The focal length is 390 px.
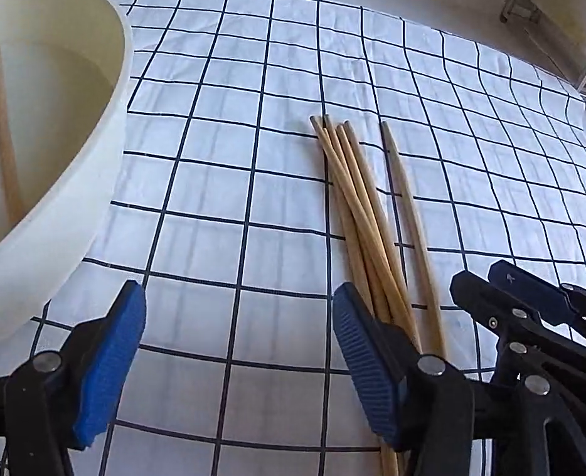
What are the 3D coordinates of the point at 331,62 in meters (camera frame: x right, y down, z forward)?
(0.038, -0.155, 0.317)

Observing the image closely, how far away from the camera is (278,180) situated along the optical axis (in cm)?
23.4

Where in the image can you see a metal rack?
[567,15]

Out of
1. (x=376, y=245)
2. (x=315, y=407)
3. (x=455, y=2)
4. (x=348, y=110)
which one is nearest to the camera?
(x=315, y=407)

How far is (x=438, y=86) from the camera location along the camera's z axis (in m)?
0.335

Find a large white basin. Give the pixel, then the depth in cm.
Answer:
(90, 185), 13.5 cm

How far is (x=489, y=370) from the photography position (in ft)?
0.647

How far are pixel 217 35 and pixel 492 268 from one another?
0.291 metres

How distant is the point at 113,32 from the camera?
17.9 cm

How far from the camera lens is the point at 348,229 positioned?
0.732 ft

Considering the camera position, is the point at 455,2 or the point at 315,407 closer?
the point at 315,407

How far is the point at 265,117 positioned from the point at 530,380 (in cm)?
23.4

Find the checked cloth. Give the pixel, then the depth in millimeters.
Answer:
(241,122), 254 millimeters

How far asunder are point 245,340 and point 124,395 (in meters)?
0.063

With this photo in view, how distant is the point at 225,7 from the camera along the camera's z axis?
32.6 cm

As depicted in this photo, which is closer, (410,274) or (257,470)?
(257,470)

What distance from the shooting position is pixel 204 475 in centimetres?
14.2

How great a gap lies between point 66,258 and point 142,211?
65 mm

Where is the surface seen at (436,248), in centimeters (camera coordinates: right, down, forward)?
(9.2, 0.8, 23.4)

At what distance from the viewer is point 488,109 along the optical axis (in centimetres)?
33.8
